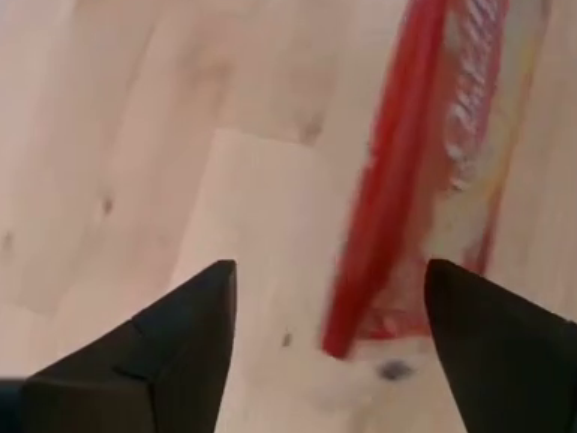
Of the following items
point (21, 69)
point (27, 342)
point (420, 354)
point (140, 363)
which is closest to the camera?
point (140, 363)

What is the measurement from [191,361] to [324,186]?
13.9 cm

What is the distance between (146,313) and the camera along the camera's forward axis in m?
0.079

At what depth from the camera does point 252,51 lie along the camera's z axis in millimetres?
220

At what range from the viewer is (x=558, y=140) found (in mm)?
192

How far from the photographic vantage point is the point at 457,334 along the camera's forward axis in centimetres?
9.1

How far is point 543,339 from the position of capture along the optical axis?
68mm

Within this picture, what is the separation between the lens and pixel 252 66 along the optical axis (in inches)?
8.62

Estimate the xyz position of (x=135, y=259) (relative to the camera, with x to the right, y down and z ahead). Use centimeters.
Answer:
(-6.6, 1.9, 21.1)

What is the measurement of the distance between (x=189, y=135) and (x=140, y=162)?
26 mm

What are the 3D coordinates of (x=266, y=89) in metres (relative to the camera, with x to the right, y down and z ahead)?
(-0.010, -0.057, 0.216)

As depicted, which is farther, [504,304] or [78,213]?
[78,213]

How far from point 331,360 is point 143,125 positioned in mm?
133

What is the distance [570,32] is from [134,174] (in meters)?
0.197

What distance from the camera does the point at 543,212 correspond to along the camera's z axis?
0.615ft

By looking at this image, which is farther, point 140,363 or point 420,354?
point 420,354

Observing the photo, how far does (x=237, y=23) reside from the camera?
224 mm

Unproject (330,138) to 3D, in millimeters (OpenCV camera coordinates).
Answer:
(18, -33, 207)

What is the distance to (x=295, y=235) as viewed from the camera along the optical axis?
201mm

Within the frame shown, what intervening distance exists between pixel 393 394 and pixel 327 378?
0.025 meters

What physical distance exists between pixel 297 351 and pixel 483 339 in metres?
0.119

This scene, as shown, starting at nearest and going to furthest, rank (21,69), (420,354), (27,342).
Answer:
(420,354), (27,342), (21,69)

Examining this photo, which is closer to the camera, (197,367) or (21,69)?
(197,367)
